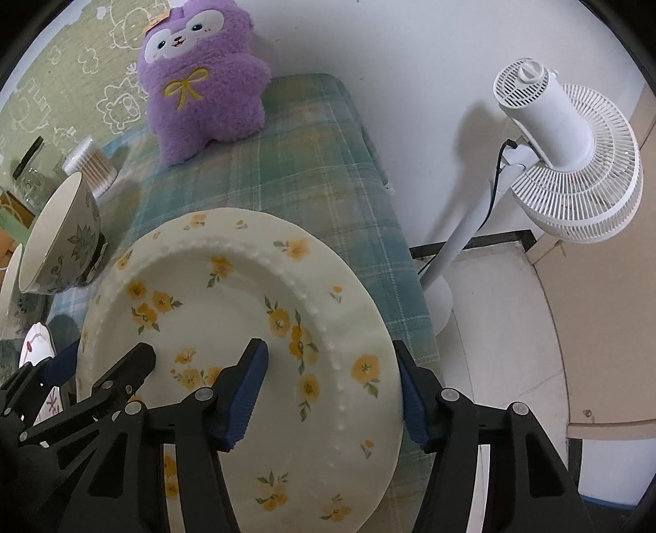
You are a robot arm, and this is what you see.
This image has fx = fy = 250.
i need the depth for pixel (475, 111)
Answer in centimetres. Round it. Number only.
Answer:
34
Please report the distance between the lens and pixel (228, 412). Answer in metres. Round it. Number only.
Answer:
0.07
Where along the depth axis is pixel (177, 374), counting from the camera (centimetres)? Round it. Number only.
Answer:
13
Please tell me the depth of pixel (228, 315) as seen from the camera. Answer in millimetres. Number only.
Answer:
133
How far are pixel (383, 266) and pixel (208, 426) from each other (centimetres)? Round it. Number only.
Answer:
12
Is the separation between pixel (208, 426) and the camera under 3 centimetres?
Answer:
Nope.
